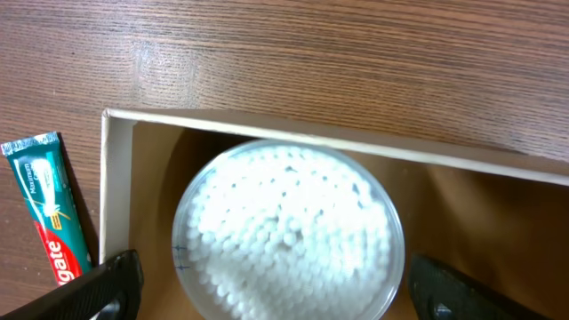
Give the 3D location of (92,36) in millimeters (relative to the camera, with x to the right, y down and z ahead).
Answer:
(-119, -77, 179)

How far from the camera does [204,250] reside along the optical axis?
0.102m

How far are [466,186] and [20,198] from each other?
0.298 m

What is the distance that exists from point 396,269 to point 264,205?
0.166 ft

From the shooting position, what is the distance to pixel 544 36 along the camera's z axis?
6.05 inches

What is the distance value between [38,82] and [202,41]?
0.115 m

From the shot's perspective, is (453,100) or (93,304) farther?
(453,100)

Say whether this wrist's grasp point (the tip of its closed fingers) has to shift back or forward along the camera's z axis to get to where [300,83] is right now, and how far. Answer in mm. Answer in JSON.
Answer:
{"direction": "forward", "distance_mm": 77}

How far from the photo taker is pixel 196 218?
0.100 meters

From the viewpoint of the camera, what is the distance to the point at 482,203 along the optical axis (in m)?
0.170

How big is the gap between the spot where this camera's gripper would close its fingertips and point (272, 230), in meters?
0.012

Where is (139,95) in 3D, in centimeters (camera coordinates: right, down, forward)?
(-9.1, -4.0, 18.3)

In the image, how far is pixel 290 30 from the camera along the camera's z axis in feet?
0.547

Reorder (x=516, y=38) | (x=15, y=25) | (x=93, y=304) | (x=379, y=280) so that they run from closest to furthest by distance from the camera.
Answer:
(x=93, y=304) < (x=379, y=280) < (x=516, y=38) < (x=15, y=25)

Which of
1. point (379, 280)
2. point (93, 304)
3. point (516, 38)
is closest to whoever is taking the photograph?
point (93, 304)

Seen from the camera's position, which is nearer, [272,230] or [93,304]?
[93,304]

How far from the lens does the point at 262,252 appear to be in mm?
102

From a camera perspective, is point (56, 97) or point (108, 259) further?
point (56, 97)

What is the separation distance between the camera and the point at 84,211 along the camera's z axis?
0.659 ft

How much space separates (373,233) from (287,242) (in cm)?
3.0

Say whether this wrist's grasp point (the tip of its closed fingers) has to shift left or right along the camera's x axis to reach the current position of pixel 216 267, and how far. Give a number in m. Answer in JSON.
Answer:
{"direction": "left", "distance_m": 0.023}

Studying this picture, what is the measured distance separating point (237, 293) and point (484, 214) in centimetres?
15.3

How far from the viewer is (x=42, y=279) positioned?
0.215 meters

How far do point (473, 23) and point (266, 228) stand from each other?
158mm

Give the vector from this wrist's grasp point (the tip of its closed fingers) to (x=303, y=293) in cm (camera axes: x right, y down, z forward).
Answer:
(0.8, 1.4, 0.9)

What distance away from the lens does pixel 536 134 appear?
6.39 inches

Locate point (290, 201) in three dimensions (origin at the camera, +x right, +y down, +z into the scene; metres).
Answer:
(0.003, 0.014, 0.098)
